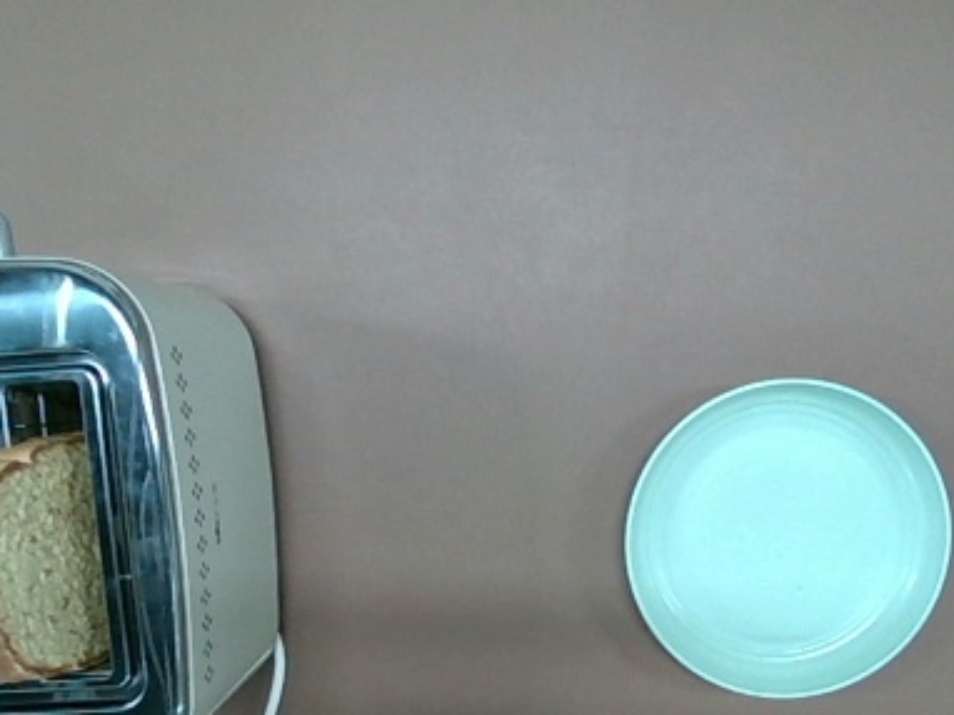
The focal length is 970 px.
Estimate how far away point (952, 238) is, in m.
0.59
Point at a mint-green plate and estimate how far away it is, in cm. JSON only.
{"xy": [787, 531], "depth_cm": 60.9}
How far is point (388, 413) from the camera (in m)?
0.61
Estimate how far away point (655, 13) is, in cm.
57.6
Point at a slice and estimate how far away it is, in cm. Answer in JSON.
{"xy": [21, 543], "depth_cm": 41.8}
